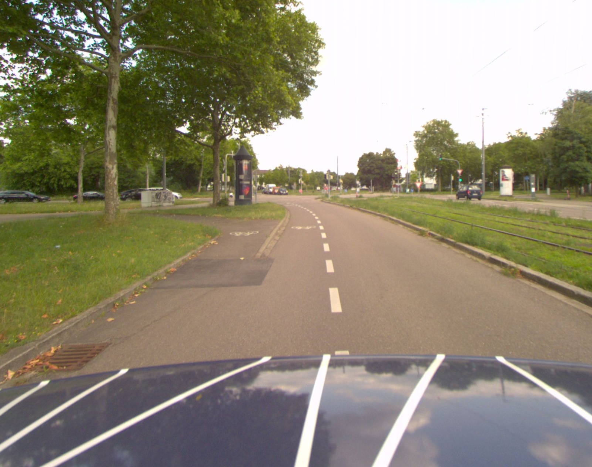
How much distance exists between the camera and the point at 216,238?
9.98m

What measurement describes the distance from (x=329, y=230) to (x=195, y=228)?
4683mm

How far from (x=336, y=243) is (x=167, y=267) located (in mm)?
4594

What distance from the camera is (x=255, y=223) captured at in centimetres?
1445

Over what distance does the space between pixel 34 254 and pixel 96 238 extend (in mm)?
2038

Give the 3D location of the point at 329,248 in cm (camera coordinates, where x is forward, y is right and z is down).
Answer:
(894, 92, 38)

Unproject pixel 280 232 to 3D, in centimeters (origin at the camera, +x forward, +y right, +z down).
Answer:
(1232, -50, -10)

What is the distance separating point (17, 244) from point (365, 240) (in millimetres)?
9099

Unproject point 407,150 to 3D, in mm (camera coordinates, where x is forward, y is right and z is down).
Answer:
(74506, 26180, -19224)

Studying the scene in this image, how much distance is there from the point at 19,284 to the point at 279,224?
29.2ft

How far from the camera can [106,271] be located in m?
6.42

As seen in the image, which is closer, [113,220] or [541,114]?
[113,220]

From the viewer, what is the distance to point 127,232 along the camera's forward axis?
35.3 ft

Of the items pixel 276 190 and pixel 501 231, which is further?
pixel 276 190

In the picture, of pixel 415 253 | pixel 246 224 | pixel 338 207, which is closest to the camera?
pixel 415 253

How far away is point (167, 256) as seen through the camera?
7.78m

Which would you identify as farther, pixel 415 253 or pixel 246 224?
pixel 246 224

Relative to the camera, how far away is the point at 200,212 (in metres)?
19.2

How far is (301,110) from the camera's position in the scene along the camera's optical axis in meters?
19.4

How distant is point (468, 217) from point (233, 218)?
11.3 metres

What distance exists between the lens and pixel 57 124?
46.5 ft

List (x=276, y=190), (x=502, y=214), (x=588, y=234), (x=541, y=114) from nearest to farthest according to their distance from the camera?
(x=588, y=234)
(x=502, y=214)
(x=541, y=114)
(x=276, y=190)

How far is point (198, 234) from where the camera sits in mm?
10873
